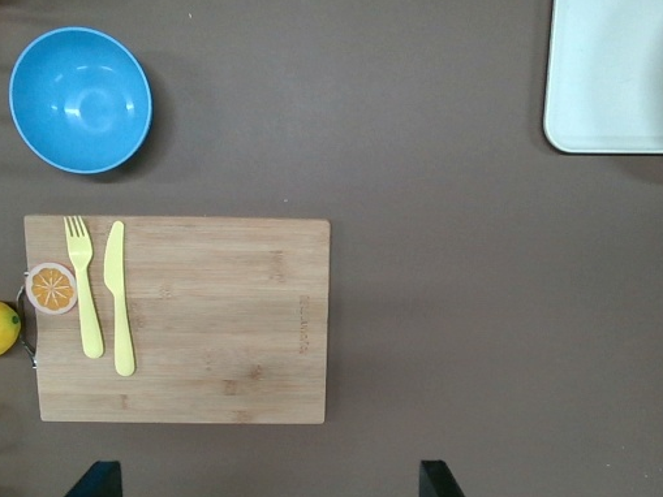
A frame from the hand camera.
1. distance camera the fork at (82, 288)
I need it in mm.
Maybe 550 millimeters.
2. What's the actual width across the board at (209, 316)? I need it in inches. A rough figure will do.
I'd say 9 inches.
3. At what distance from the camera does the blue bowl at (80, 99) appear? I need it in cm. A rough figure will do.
Looks like 52 centimeters.
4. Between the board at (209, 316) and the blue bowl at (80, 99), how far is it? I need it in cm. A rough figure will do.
Around 27 centimeters, point to point.
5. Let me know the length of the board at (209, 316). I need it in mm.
Somewhere around 346 millimeters.
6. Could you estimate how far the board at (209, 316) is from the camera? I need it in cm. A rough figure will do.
56 centimeters.
